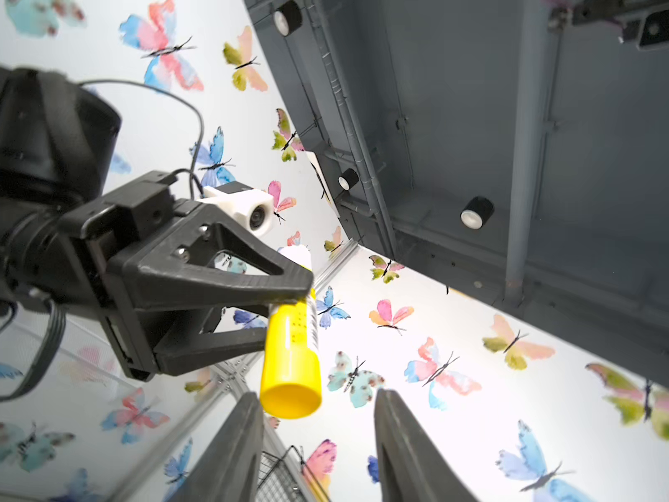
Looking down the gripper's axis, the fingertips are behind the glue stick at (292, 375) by 1 cm.
